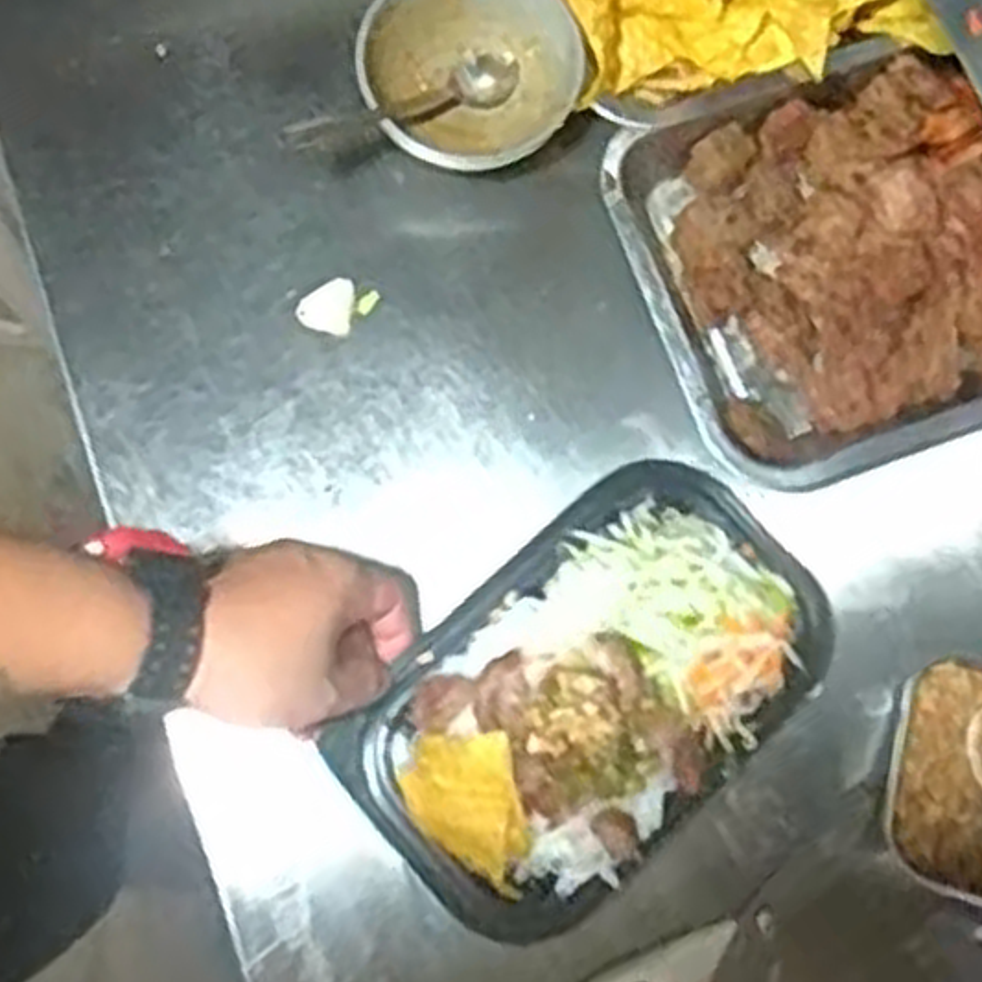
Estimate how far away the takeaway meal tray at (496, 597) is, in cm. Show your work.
Opposite edges: (408, 869), (765, 529)
True size ≈ 22.6 cm
Apparent size = √((765 − 408)² + (869 − 529)²) = 493 px
Focal length ≈ 1330 px
Distance from the camera = focal length × true size ÷ apparent size = 1330 × 22.6 ÷ 493 = 61.0 cm
